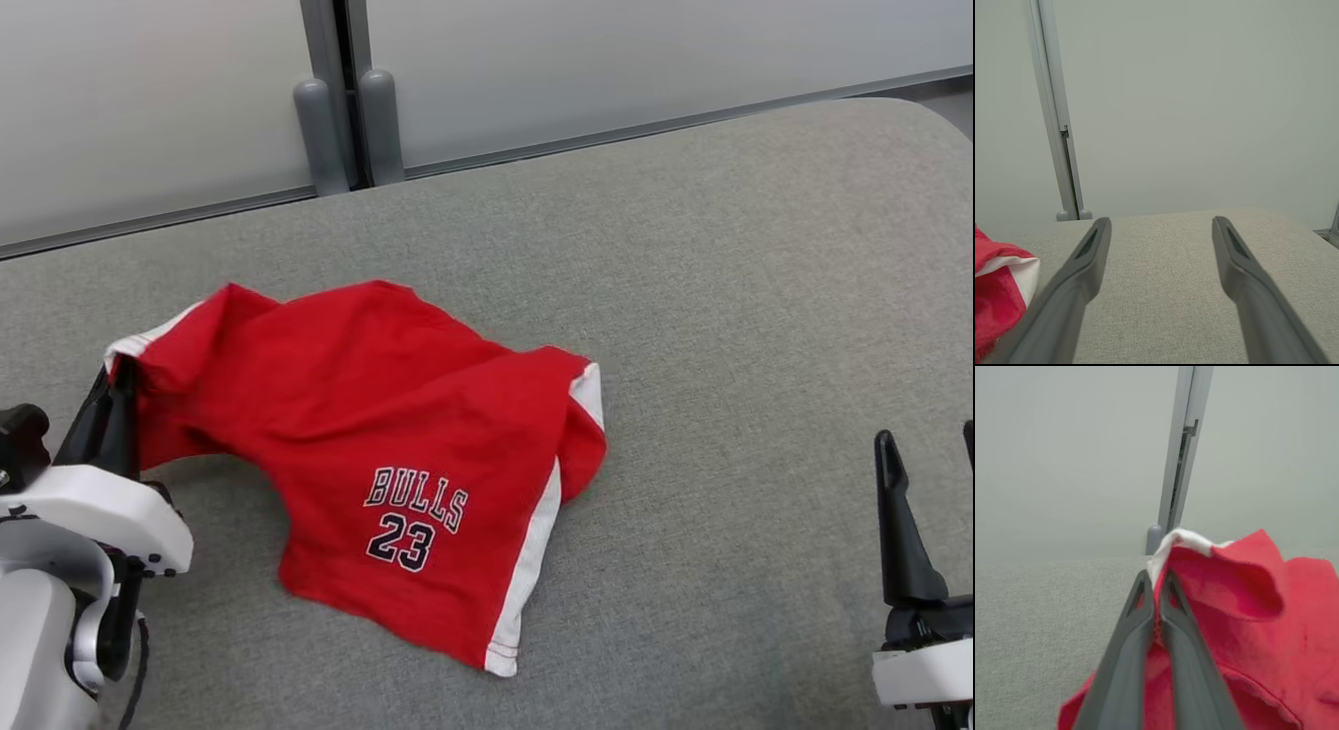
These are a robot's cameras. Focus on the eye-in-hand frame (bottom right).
Measured from the camera, the closer of point (999, 697) and point (979, 461) is point (999, 697).
The range from the camera to point (1031, 454) is 50 centimeters.
Relative to the camera, point (1136, 380) is deeper than point (1016, 654) by 26 centimeters.
Weighing point (1092, 501) against point (1337, 537) for camera distance, the nearer is point (1092, 501).
